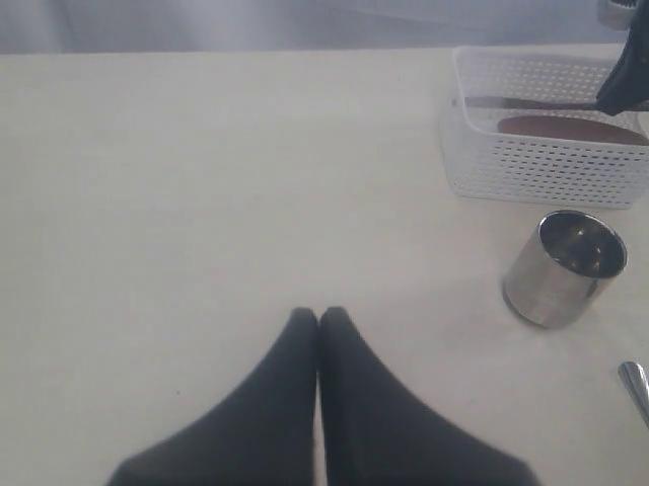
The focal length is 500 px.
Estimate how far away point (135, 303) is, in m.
0.414
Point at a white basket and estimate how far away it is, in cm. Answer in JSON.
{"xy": [490, 164], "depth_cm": 46.6}
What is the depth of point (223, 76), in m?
0.636
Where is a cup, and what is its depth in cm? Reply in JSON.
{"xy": [573, 255], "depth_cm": 41.4}
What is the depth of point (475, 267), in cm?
45.7
